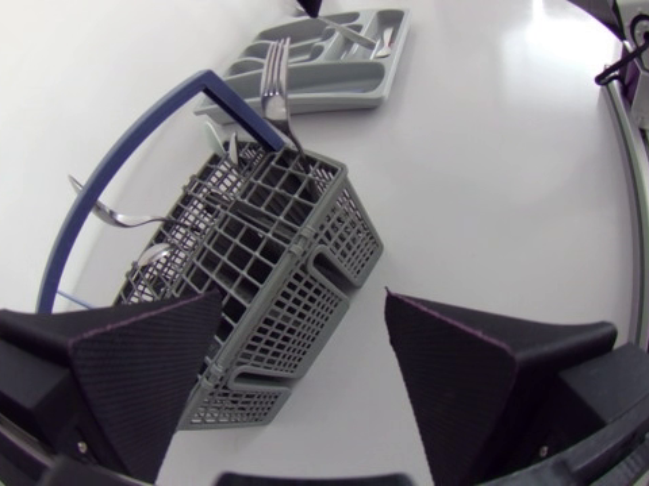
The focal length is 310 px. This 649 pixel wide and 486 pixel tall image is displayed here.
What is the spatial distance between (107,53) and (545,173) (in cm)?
84.5

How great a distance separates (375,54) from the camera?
16.98 inches

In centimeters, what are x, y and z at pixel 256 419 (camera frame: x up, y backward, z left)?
(-15.9, -23.7, 5.9)

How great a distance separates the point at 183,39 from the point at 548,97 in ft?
2.750

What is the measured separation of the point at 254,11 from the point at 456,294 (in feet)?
3.427

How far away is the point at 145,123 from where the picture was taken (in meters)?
0.144

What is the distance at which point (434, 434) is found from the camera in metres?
0.067

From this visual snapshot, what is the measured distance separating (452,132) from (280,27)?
0.484 metres

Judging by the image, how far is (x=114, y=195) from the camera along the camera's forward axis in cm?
59.7

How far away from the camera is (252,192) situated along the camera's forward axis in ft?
0.709

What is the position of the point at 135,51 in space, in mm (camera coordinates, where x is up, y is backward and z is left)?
(458, -533, 459)

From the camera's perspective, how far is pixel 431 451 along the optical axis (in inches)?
2.65

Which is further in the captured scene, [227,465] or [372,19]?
[372,19]

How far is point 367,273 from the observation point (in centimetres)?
28.1

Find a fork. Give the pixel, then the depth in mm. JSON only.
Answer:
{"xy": [276, 88], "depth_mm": 174}

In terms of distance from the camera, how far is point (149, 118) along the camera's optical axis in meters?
0.144

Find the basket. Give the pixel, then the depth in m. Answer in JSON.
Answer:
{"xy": [265, 257], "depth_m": 0.193}

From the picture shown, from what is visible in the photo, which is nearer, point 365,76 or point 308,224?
point 308,224

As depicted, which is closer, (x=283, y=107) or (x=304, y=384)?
(x=283, y=107)
